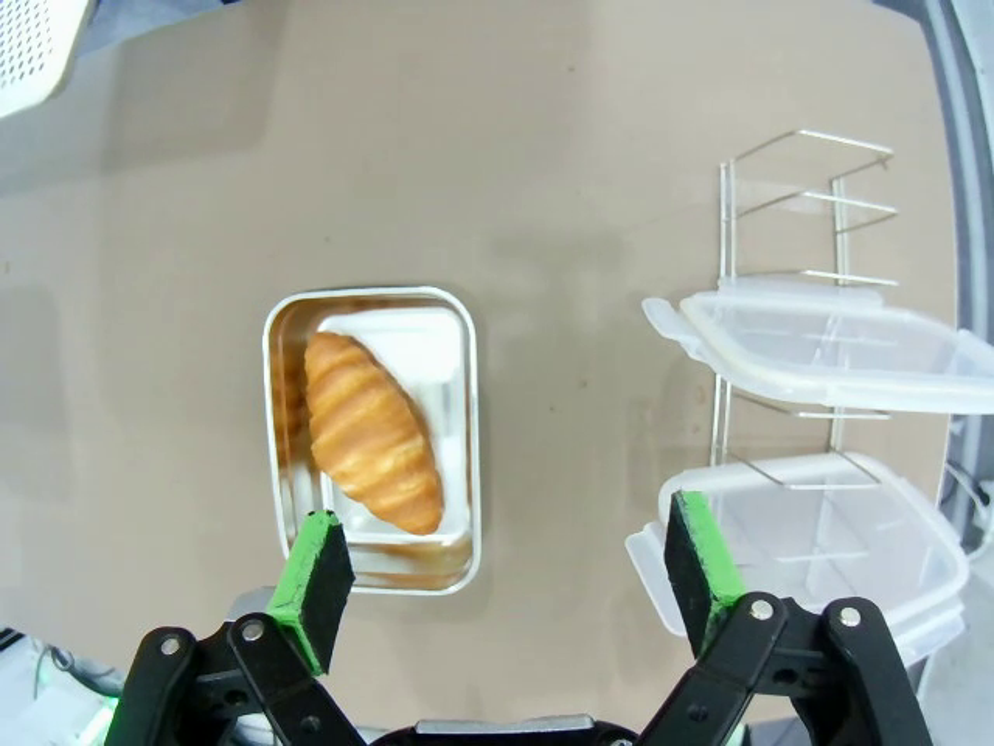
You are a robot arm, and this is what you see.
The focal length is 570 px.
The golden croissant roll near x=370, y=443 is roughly 7.2 centimetres across.
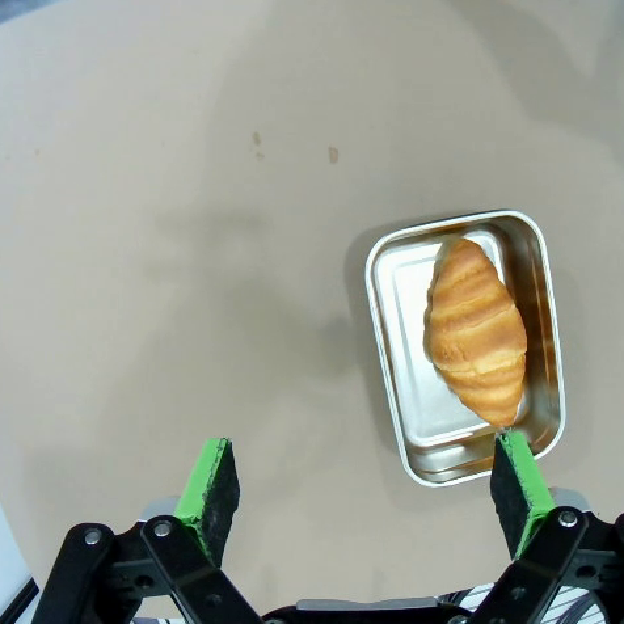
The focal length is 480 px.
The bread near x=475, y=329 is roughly 7.0 centimetres across.
